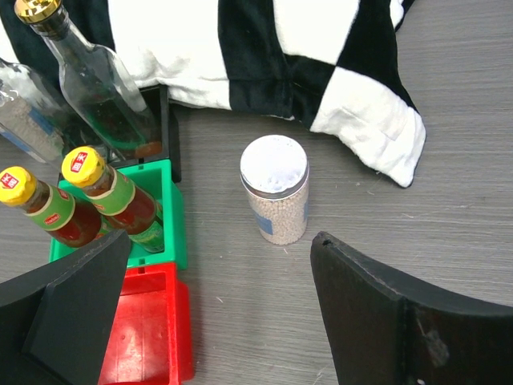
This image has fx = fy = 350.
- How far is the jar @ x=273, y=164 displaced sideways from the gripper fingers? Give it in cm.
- Around 4.5 centimetres right.
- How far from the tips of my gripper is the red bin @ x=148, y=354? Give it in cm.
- 30.0 centimetres from the fingertips.
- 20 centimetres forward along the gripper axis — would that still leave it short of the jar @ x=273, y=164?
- no
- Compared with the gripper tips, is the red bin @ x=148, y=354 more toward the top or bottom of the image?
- The red bin @ x=148, y=354 is closer to the bottom edge than the gripper tips.
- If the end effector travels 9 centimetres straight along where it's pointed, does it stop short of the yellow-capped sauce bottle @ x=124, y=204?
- yes
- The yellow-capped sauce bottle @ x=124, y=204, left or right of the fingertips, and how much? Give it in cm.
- 8.8 centimetres left, roughly.
